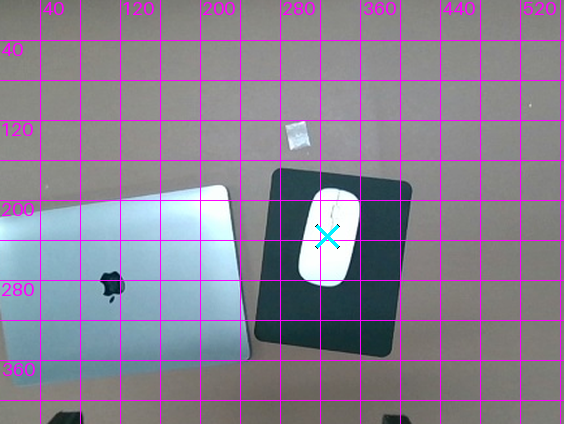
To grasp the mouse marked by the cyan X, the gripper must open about 5.9 cm.
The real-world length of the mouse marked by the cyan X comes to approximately 11.2 cm.
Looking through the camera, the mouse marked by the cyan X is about 58.7 cm away.
